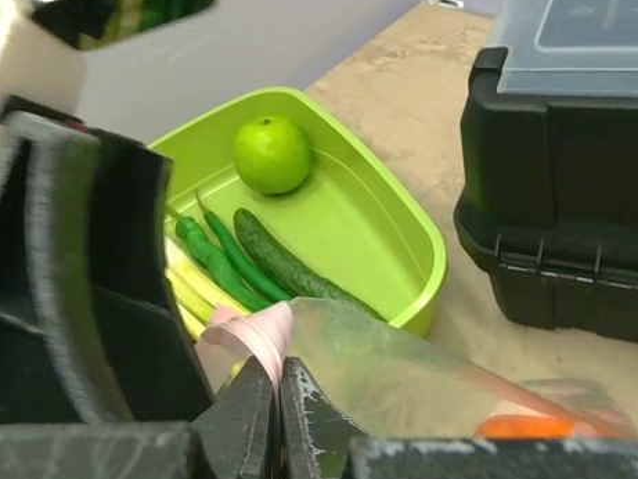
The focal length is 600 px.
Q1. Farther one, the surface at (61, 363) or the surface at (374, 227)?
A1. surface at (374, 227)

Q2. In this picture, how far from the camera is the surface at (204, 229) in centimetres?
A2. 63.4

Q3. Can you tell if the surface at (151, 267) is closer to the camera than the surface at (231, 24)? Return a boolean.
A3. True

Q4. Depth reading at the surface at (222, 432) in centimetres?
A4. 8.8

